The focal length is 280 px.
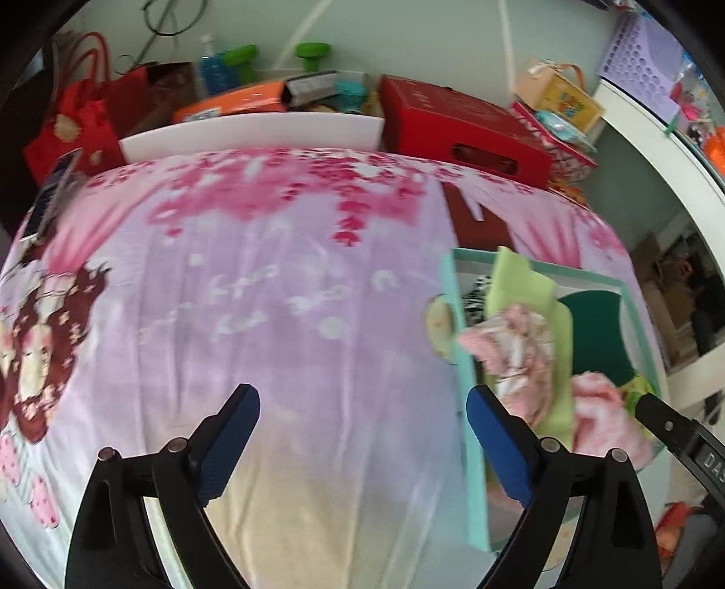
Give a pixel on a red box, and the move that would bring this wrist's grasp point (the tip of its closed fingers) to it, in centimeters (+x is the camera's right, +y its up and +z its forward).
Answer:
(458, 122), offset (15.9, 34.5, 22.8)

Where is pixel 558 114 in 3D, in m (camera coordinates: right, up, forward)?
(0.477, 0.478, 0.416)

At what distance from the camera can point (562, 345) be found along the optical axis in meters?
0.18

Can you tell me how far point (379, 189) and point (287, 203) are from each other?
0.330 feet

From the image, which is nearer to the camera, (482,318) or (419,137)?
(482,318)

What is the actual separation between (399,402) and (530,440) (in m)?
0.12

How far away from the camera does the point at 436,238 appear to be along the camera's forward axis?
262mm

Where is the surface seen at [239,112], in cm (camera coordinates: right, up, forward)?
(-16.6, 27.4, 28.3)

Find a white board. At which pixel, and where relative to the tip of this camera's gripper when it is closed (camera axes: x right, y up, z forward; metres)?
[254, 129], offset (-0.143, 0.280, 0.166)

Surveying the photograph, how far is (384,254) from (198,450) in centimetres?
21.0

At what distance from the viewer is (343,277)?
0.22 m

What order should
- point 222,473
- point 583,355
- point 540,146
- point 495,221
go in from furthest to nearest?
point 540,146 → point 495,221 → point 583,355 → point 222,473

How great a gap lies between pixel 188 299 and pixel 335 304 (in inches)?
4.68

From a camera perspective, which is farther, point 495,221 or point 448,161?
point 448,161

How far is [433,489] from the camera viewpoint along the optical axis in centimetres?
15.4

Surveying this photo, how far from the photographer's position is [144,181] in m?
0.25

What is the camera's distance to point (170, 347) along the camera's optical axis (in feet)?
0.56

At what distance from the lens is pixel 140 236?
20.8 centimetres

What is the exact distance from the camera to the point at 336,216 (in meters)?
0.25
